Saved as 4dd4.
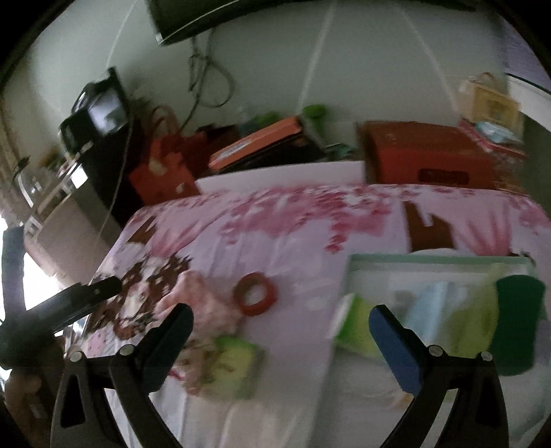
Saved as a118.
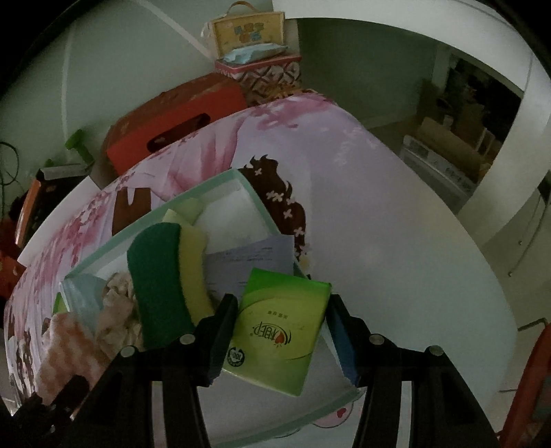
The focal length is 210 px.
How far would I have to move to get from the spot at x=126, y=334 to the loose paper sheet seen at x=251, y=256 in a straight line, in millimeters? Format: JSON {"result_mm": 136}
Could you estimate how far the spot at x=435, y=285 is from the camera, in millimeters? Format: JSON {"result_mm": 159}
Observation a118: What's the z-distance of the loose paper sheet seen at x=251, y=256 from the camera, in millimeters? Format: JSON {"result_mm": 149}
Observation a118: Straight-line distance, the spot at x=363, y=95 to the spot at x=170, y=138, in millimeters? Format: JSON {"result_mm": 941}
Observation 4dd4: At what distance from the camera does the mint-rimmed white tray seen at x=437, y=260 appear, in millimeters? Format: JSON {"result_mm": 204}
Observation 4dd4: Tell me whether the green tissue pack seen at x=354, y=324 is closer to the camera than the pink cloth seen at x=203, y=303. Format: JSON {"result": true}
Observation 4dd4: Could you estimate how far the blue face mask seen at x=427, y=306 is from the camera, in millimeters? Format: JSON {"result_mm": 147}
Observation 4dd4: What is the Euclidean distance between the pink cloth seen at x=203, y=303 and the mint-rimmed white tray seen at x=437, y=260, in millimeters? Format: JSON {"result_mm": 291}
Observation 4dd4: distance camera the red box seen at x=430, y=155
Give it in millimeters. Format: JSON {"result_mm": 351}
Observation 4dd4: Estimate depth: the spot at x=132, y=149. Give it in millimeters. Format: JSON {"result_mm": 568}
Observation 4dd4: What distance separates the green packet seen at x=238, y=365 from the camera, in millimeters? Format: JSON {"result_mm": 186}
